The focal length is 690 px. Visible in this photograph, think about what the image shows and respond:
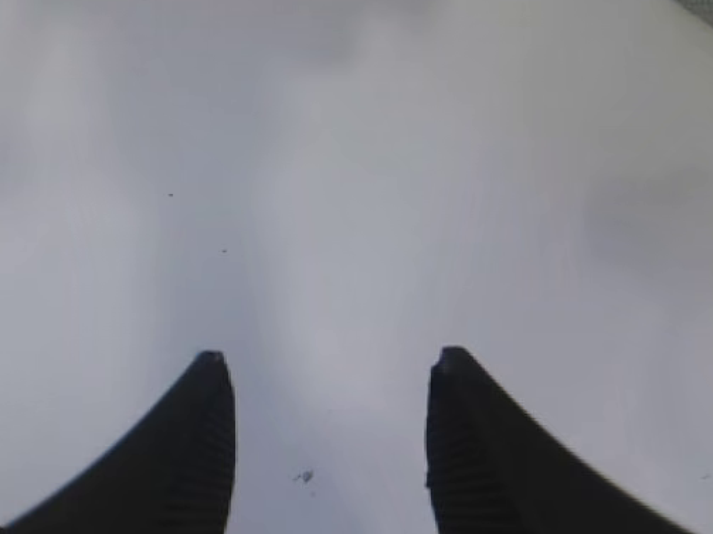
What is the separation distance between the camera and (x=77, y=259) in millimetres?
297

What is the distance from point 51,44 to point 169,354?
0.140 meters

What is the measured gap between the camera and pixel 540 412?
1.102ft

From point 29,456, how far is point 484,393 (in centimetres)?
27.2

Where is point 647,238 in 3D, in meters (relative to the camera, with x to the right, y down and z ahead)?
(0.134, -0.013, 0.328)

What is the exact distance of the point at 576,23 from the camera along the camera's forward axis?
0.305 metres

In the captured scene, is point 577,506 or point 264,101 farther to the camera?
point 264,101

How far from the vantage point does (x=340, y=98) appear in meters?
0.298

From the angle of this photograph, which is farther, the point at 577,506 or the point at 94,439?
the point at 94,439

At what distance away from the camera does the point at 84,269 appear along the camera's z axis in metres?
0.298

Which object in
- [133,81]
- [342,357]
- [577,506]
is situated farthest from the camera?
[342,357]

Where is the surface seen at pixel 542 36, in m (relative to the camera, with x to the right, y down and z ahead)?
(0.082, -0.102, 0.304)

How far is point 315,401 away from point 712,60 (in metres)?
0.237

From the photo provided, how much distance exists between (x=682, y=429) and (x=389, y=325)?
15.3cm

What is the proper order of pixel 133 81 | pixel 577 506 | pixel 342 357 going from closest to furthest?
pixel 577 506
pixel 133 81
pixel 342 357

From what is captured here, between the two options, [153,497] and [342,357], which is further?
[342,357]

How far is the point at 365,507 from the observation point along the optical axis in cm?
33.3

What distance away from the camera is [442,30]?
29.9 cm

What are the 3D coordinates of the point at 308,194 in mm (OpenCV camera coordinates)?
(-21, -32, 304)

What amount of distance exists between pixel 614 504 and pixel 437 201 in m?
0.242

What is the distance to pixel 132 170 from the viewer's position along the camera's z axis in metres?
0.293

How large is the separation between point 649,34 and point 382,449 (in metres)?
0.223

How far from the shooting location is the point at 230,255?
30.5cm
